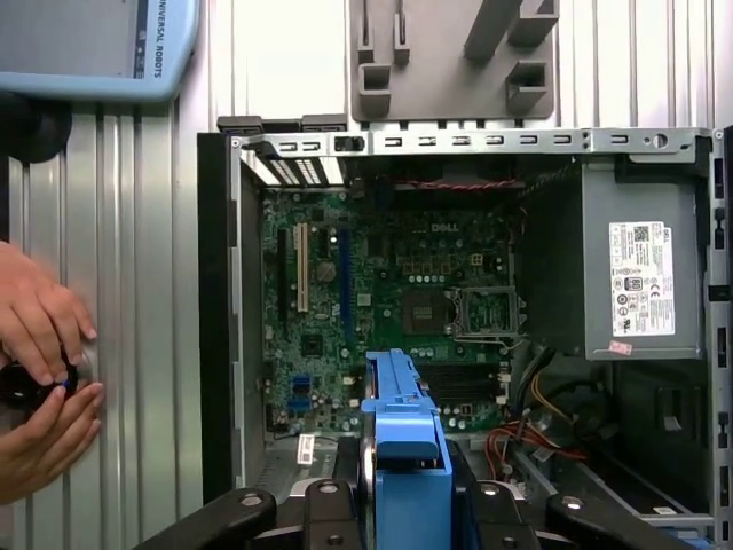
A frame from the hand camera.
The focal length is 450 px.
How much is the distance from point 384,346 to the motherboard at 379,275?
7.0 centimeters
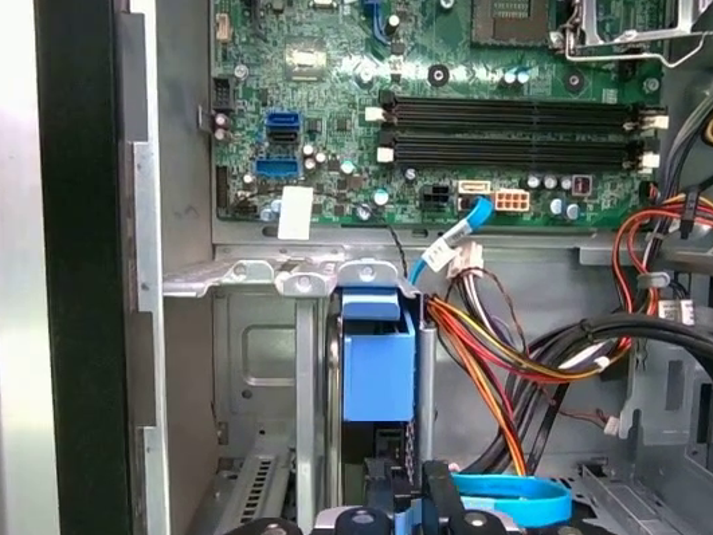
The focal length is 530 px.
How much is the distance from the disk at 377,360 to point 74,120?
10.2 centimeters
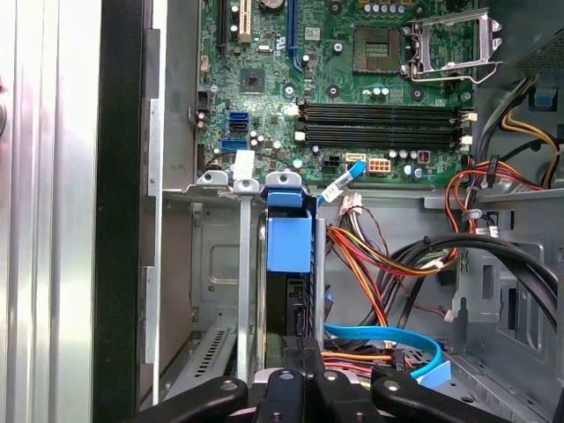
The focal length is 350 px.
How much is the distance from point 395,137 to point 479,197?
8.6 centimeters
